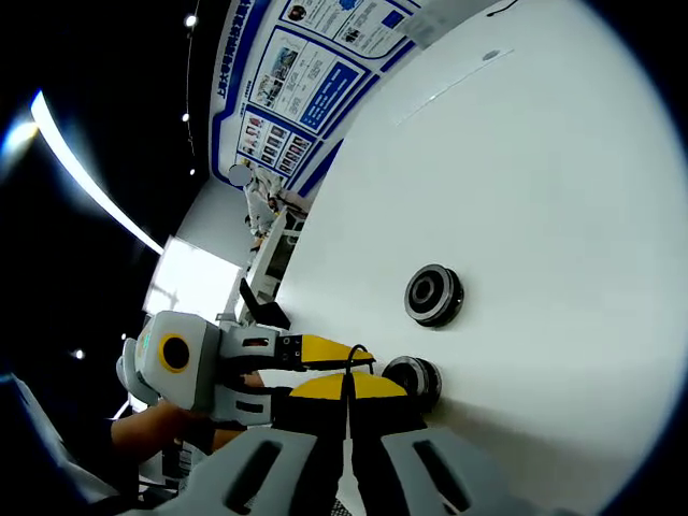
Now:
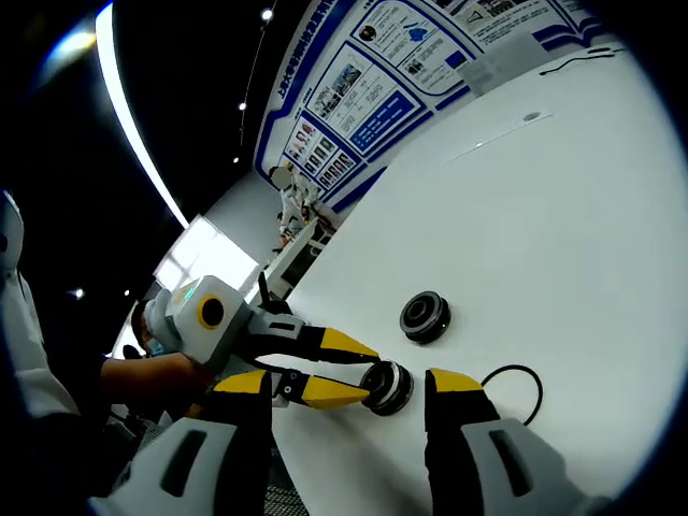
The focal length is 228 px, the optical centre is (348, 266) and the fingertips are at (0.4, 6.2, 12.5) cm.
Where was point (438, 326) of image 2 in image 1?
[453, 303]
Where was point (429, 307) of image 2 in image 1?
[438, 285]
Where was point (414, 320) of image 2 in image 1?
[424, 304]
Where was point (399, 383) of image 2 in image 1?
[425, 376]
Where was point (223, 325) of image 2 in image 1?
[193, 361]
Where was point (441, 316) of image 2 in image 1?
[454, 292]
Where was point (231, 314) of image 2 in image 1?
[197, 347]
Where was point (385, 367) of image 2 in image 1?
[401, 365]
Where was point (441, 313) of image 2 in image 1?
[453, 288]
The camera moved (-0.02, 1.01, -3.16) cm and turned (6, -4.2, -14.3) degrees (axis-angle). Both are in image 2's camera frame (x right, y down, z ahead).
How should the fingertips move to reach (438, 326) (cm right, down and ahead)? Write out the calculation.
Same point in image 1: (453, 303)
Lens distortion: small
Corrected for the turn = (453, 303) rotated by (-6, 4.2, 14.3) degrees = (461, 359)
Disparity in y = 359 - 326 = 33 px
Pixels from centre = 359 - 266 = 93 px
Depth = (focal length * move down - pixels from centre * move ahead) / disparity = (228 * 1.01 - 93 * (-3.16)) / 33 = (230.28 - (-293.88)) / 33 = 524.16 / 33 = 15.9 cm
Right of the camera ~ 6.8 cm
Down from the camera ~ 4.5 cm
From the fingertips = (right, down, depth) - fingertips = (6.8, 4.5, 15.9) - (0.4, 6.2, 12.5) = (6.4, -1.7, 3.4) cm
Would closing now pinch that exact spot? no
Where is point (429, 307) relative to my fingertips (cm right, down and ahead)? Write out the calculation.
Same point in image 1: (438, 285)
Lens distortion: small
Corrected for the turn = (438, 285) rotated by (-6, 4.2, 14.3) degrees = (449, 335)
Disparity in y = 335 - 307 = 28 px
Pixels from centre = 335 - 266 = 69 px
Depth = (focal length * move down - pixels from centre * move ahead) / disparity = (228 * 1.01 - 69 * (-3.16)) / 28 = (230.28 - (-218.04)) / 28 = 448.32 / 28 = 16.0 cm
Right of the camera ~ 6.0 cm
Down from the camera ~ 3.1 cm
From the fingertips = (right, down, depth) - fingertips = (6.0, 3.1, 16.0) - (0.4, 6.2, 12.5) = (5.6, -3.1, 3.5) cm
Would closing now pinch that exact spot? no
